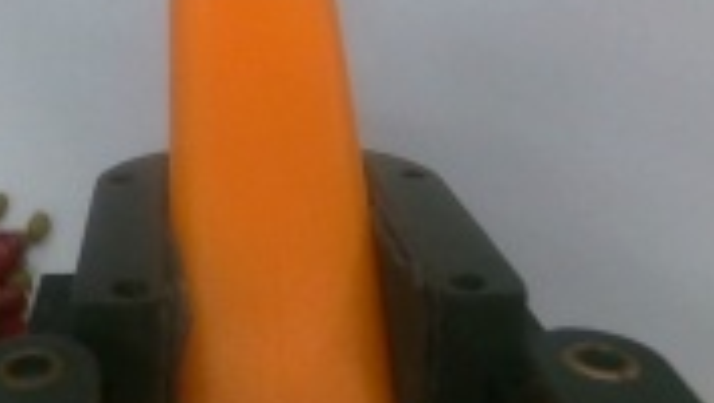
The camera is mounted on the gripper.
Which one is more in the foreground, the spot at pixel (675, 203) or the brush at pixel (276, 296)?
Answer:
The brush at pixel (276, 296) is nearer the lens.
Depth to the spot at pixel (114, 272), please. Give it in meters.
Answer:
0.078 meters.
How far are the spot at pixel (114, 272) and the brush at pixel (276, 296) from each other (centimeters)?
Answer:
roughly 1.6 centimeters
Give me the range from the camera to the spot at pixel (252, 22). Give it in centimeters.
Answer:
9.5 centimeters from the camera.
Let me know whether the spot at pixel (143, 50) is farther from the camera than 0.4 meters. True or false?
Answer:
false
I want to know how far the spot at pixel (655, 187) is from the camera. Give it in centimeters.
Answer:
Its depth is about 18.6 centimeters.
